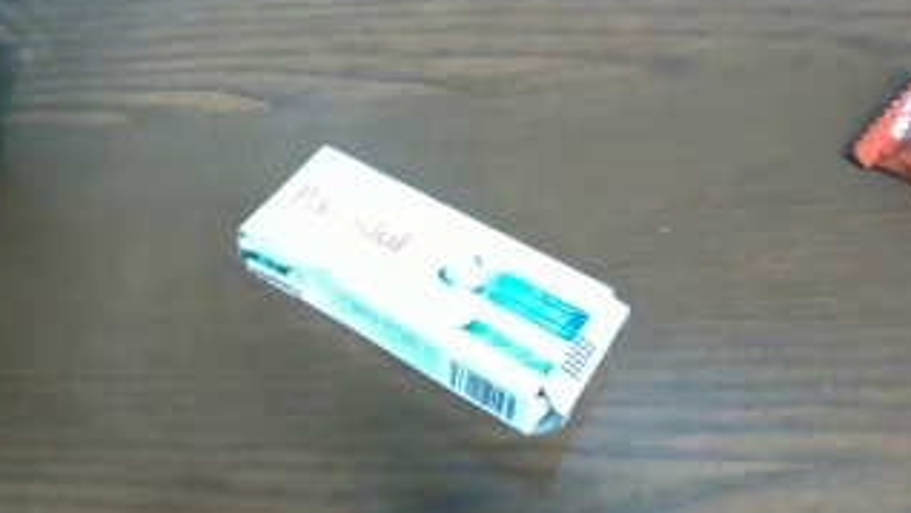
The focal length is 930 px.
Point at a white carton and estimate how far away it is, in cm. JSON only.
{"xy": [488, 316], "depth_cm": 30.1}
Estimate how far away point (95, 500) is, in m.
0.308
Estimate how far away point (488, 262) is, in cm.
31.1
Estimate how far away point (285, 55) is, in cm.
41.1
